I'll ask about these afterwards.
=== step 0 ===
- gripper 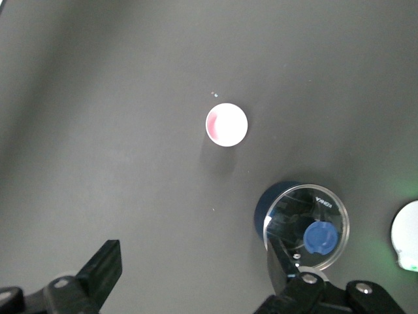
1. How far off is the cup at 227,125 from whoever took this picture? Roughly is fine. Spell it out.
eighteen inches
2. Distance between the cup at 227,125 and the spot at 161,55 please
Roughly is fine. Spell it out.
eight inches
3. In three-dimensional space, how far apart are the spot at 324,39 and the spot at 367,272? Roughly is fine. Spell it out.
twenty-one inches
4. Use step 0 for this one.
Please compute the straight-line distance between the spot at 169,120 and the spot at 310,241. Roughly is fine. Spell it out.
fourteen inches
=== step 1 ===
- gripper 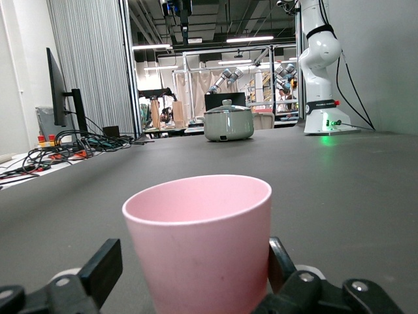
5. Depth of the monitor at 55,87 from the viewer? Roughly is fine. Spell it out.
forty-three inches
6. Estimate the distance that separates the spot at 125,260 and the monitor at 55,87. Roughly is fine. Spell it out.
forty-five inches
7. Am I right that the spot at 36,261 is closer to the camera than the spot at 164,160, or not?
yes
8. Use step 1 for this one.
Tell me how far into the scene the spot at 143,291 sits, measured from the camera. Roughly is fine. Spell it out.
seven inches
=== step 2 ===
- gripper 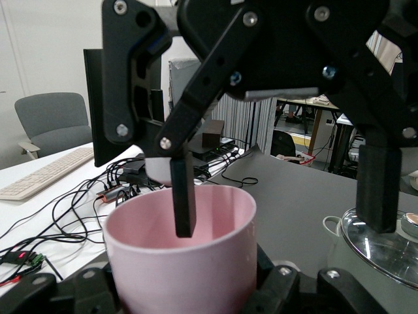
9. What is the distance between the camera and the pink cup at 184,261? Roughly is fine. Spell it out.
three inches
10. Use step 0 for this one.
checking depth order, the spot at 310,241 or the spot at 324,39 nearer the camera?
the spot at 310,241
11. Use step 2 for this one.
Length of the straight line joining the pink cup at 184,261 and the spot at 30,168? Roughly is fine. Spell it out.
forty-six inches
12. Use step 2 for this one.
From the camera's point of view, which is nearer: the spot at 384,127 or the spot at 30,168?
the spot at 384,127
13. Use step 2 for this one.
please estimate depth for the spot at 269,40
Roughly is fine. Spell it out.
four inches
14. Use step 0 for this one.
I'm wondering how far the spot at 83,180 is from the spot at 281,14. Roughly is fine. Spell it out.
twenty-one inches
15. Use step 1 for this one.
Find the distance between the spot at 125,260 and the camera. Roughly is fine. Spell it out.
nine inches
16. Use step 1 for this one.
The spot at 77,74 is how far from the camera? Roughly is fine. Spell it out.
one hundred eleven inches
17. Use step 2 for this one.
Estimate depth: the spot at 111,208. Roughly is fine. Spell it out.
thirty-one inches
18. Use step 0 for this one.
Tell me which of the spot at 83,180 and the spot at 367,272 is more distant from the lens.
the spot at 367,272
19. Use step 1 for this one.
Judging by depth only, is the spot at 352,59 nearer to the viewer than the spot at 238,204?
no
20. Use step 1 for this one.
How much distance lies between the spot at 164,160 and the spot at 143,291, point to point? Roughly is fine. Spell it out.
twenty-four inches
